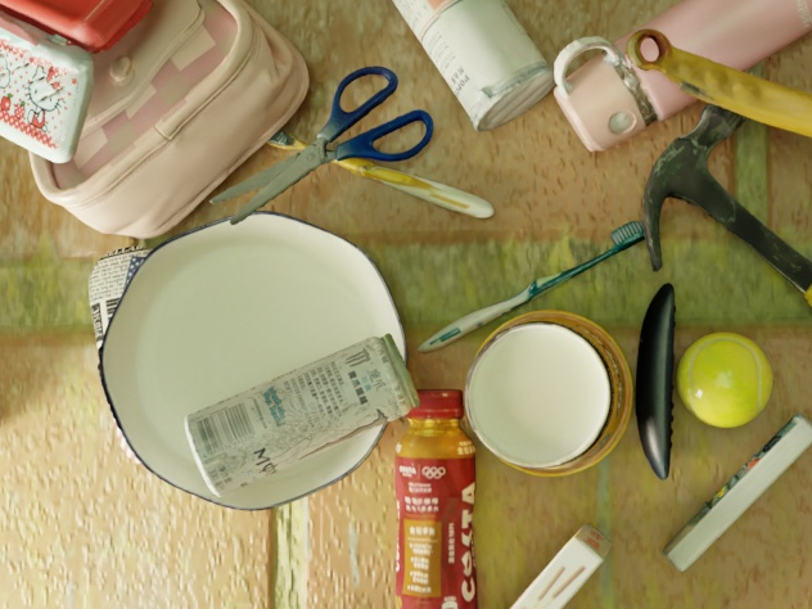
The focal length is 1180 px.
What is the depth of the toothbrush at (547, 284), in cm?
85.1
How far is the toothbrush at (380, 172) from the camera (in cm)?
86.6
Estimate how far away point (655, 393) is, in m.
0.806
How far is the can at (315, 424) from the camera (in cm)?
78.2
